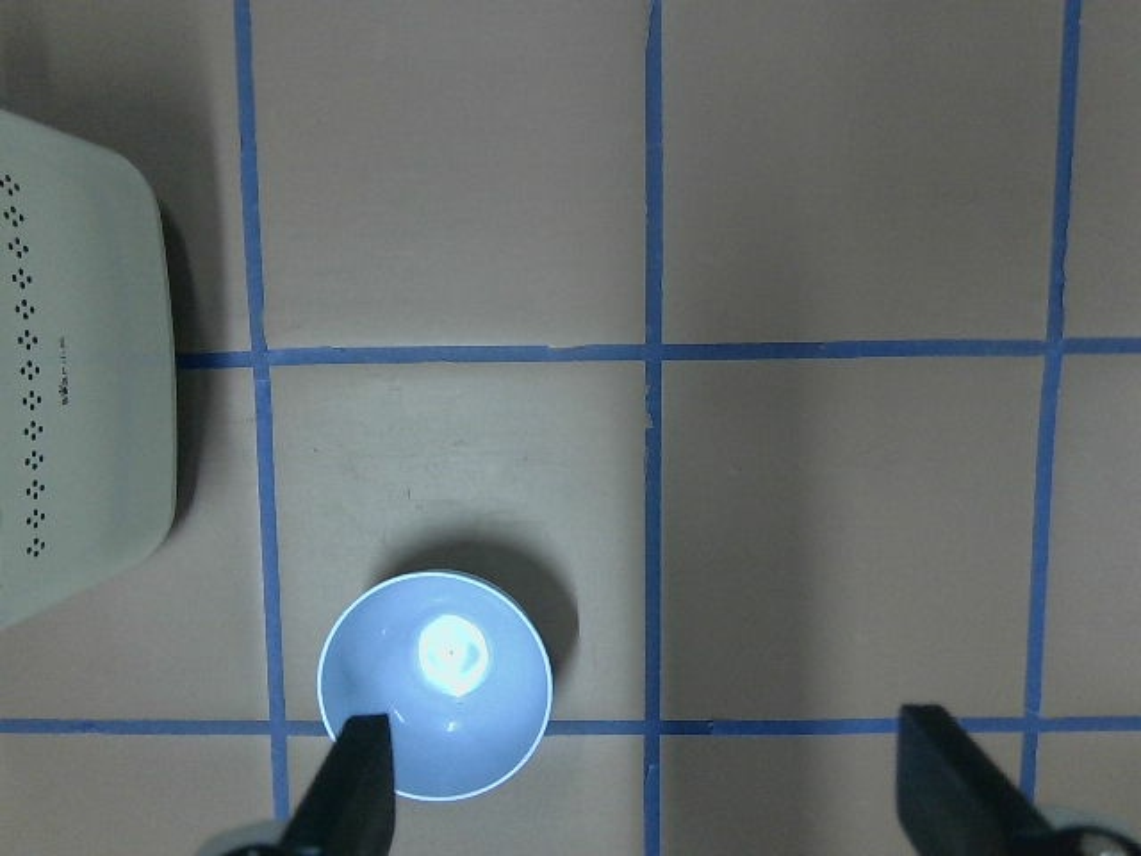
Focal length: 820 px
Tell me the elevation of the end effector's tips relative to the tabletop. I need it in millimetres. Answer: 348 millimetres
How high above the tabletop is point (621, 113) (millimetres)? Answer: 0 millimetres
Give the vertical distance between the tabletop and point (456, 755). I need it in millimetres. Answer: 26 millimetres
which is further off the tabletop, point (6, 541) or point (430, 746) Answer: point (6, 541)
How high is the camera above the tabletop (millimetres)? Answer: 501 millimetres
